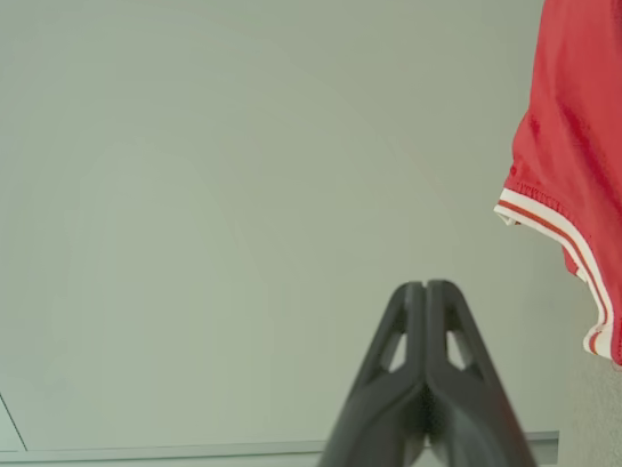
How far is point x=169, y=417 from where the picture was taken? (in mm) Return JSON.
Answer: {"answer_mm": 624}
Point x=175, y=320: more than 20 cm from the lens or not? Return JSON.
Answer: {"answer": true}
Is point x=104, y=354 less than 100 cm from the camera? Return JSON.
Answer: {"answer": true}
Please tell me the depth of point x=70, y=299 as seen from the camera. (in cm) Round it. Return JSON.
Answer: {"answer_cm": 59}
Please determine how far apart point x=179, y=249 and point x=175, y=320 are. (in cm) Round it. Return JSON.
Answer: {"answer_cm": 8}
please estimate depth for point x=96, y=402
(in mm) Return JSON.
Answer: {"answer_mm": 633}
